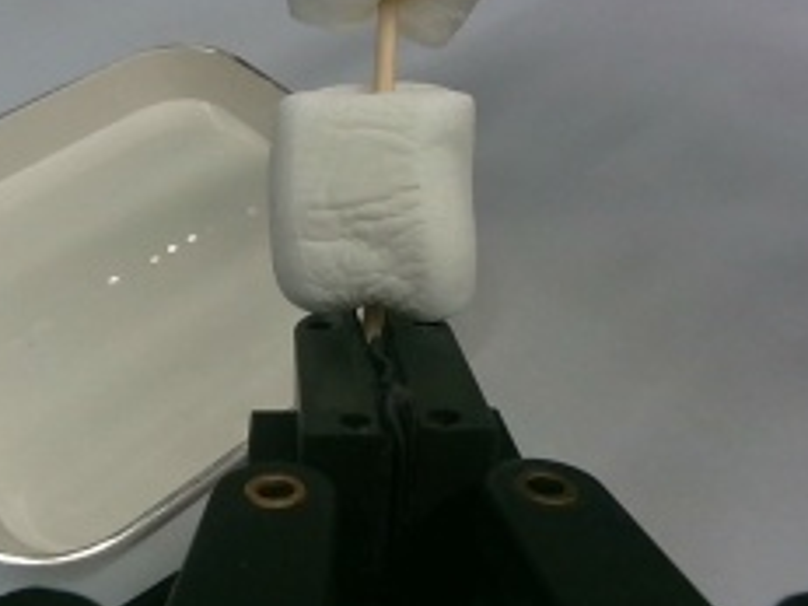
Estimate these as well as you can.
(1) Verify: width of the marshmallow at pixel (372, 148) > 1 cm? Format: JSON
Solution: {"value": true}
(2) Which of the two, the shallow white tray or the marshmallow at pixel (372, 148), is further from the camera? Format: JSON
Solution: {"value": "shallow white tray"}
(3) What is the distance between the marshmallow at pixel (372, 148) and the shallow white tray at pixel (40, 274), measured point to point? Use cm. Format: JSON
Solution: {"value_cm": 15.6}
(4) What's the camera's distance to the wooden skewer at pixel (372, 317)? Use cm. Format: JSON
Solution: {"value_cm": 10.6}
